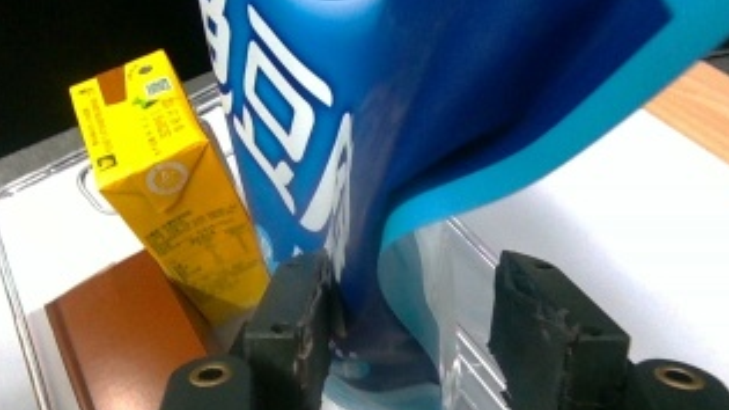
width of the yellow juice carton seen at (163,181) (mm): 40
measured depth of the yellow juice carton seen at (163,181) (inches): 6.9
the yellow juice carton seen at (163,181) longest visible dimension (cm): 11.9
